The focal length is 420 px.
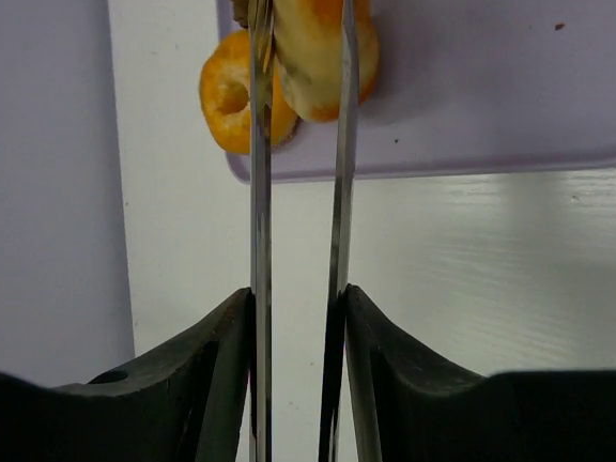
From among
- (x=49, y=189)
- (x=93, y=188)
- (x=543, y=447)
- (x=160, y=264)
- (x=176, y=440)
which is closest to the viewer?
(x=543, y=447)

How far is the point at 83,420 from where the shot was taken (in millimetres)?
45

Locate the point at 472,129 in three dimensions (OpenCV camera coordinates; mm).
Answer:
(80, -49, 205)

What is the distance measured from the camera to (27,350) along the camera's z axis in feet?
1.767

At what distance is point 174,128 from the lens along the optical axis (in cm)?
43.8

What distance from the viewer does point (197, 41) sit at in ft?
1.274

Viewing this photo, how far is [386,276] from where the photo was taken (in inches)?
10.12

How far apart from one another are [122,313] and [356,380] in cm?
58.9

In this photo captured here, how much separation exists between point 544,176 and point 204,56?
0.308 metres

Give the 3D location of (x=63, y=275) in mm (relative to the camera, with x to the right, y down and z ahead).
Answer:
(-323, 59, 558)

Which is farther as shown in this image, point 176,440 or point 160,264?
point 160,264

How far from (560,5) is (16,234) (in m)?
0.584

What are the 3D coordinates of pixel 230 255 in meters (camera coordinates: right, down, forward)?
(-0.071, 0.022, 0.388)

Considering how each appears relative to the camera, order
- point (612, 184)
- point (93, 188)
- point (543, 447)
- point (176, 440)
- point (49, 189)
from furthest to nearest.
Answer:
point (93, 188) > point (49, 189) > point (612, 184) > point (176, 440) > point (543, 447)

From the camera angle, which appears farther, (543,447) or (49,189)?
(49,189)

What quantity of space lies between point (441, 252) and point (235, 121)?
0.541 ft

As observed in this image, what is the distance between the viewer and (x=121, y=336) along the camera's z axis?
61.7 centimetres

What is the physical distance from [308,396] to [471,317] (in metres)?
0.161

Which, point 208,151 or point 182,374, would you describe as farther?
point 208,151

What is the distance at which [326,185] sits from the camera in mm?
288

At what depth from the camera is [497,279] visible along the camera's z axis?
0.205 m

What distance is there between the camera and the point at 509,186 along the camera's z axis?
197 mm

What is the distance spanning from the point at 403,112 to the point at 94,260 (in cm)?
50.3
